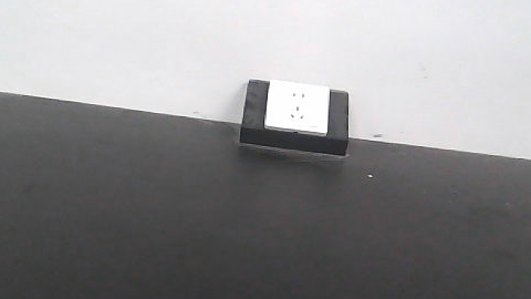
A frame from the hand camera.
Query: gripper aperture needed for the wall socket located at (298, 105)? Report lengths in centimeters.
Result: Maybe 8.7cm.
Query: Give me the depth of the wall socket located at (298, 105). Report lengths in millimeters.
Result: About 769mm.
